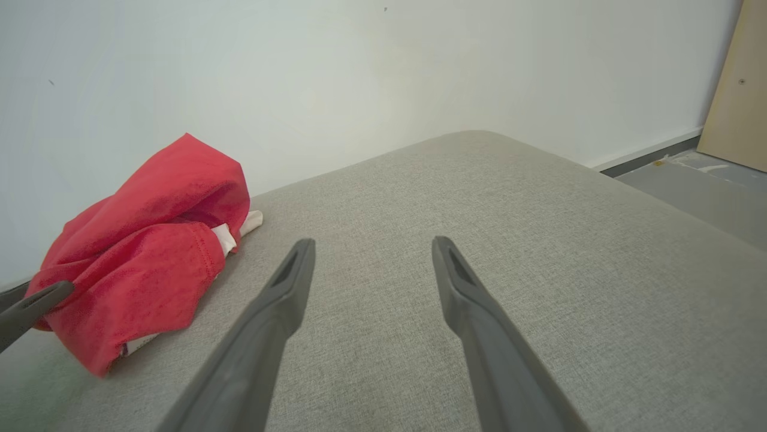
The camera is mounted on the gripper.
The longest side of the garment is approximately 0.203 m.
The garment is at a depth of 0.224 m.
